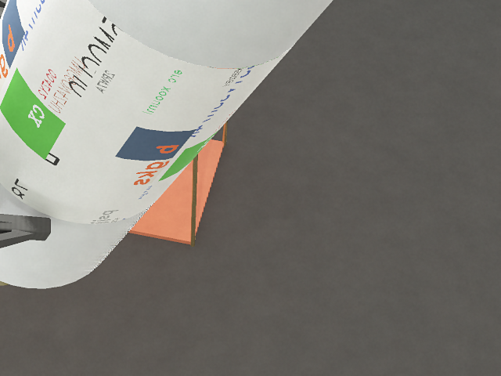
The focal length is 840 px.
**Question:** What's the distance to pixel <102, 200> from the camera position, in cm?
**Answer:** 31.2

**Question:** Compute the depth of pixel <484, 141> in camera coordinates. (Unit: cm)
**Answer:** 195.0

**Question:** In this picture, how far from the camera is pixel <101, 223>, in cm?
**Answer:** 33.3

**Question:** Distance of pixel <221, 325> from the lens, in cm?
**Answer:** 154.5

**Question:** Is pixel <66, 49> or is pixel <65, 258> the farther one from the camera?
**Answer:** pixel <65, 258>

